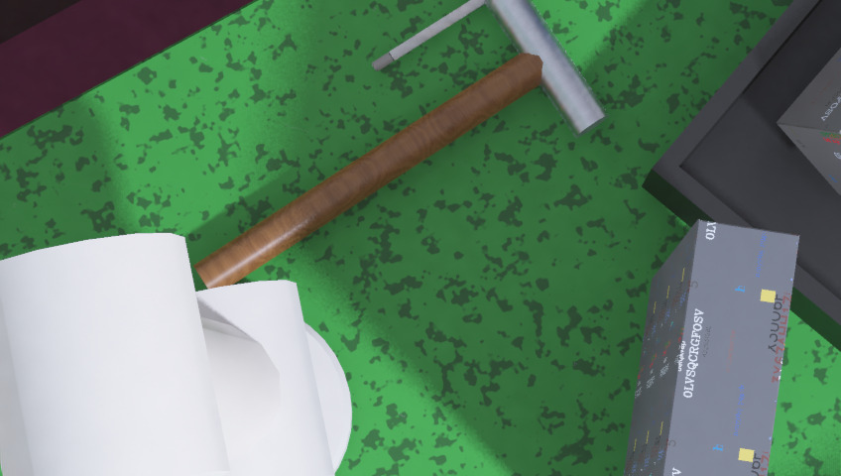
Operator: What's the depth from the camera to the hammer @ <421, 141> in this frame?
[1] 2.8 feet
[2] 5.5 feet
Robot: [2] 5.5 feet
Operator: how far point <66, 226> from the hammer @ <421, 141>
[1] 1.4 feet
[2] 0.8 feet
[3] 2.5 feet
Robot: [2] 0.8 feet
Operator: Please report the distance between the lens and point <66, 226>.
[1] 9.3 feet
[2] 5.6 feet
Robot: [2] 5.6 feet
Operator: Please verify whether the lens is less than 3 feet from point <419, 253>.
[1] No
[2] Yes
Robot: [1] No
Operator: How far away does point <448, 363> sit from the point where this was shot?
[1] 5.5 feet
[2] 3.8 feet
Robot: [1] 5.5 feet
